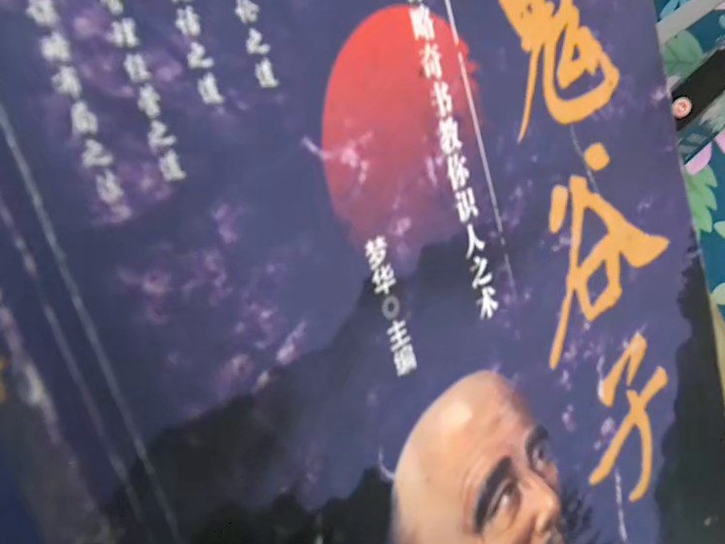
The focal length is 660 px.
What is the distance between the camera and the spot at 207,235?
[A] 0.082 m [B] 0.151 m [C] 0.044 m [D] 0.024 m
A
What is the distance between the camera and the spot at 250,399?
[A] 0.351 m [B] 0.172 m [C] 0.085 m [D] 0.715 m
C
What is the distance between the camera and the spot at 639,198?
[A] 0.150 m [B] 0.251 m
A
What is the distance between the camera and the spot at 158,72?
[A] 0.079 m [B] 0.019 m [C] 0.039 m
A
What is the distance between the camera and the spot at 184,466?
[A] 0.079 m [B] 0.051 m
A
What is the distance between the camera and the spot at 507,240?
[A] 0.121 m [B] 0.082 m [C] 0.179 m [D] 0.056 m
A
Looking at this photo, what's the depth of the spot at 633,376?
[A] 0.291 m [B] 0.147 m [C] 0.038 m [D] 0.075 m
B
